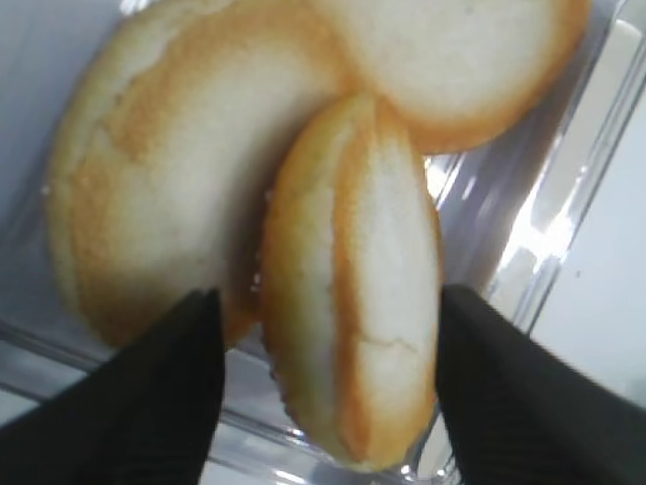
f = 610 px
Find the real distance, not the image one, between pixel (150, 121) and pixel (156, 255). 0.029 meters
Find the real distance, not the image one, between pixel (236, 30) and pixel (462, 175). 0.118 meters
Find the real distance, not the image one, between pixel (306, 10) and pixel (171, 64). 0.045 meters
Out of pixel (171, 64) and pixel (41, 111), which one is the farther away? Pixel (41, 111)
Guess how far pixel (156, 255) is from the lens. 0.127 meters
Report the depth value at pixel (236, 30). 0.125 meters
